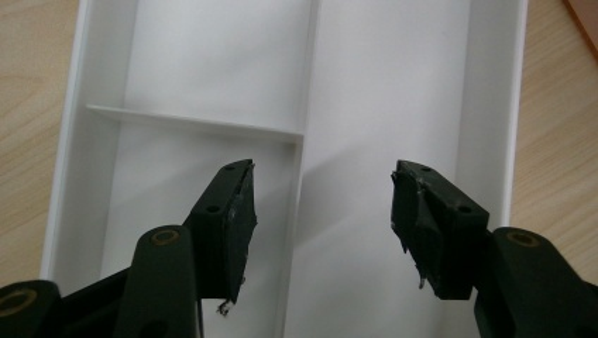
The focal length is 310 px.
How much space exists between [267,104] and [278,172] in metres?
0.031

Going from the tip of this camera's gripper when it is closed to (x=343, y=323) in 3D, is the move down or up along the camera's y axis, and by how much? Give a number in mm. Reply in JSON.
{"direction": "down", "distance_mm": 64}

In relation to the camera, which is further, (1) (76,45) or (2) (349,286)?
(2) (349,286)

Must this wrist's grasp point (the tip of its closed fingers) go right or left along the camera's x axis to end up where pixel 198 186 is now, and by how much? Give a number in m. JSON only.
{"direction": "left", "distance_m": 0.054}

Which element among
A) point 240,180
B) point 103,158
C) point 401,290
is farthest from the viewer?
point 401,290

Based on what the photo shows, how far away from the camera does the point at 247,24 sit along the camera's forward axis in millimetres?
136

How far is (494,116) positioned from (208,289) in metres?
0.133

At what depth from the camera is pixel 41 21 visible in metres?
0.127

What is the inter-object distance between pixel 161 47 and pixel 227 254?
105 millimetres

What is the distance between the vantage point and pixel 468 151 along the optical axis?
14.3 centimetres

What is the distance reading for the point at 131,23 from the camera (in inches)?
5.16

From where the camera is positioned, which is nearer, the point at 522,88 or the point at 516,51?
the point at 516,51

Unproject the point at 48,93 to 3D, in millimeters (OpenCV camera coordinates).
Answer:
(-106, -32, 129)

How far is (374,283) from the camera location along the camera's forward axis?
0.143 meters

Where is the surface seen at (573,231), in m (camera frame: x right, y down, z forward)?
(0.138, 0.032, 0.153)

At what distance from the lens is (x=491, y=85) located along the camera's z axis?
0.136 m

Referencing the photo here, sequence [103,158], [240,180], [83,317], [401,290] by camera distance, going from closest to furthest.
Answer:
[83,317] < [240,180] < [103,158] < [401,290]

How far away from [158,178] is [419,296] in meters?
0.132

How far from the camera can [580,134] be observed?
0.155 meters

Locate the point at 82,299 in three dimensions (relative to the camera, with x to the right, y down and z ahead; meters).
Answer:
(-0.044, 0.026, 0.062)

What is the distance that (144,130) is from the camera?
0.436 feet

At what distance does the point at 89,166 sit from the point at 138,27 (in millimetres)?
64

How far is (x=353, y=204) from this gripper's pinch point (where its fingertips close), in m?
0.034

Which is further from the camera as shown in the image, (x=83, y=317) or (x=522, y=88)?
(x=522, y=88)

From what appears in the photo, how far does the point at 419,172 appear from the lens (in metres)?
0.091

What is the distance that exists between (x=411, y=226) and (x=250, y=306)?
8.7 centimetres

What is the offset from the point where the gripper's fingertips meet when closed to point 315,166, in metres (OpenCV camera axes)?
(-0.002, -0.009, 0.028)
